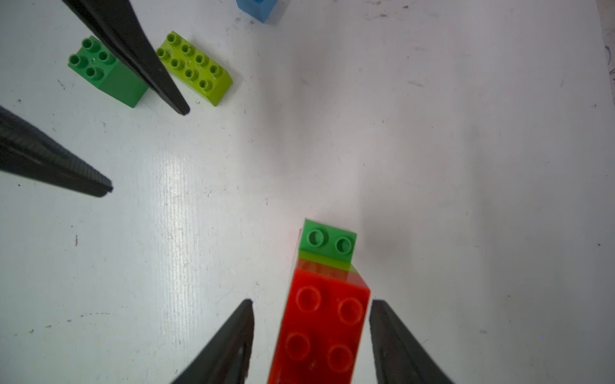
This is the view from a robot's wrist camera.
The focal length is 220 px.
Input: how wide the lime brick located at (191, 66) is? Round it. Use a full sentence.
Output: The width across the lime brick located at (191, 66) works out to 3 centimetres.
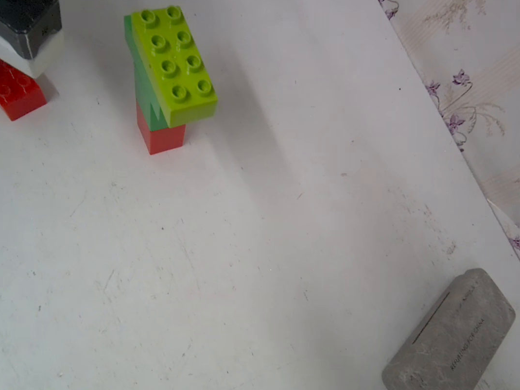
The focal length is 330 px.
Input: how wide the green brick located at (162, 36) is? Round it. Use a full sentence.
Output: The width across the green brick located at (162, 36) works out to 3 centimetres.
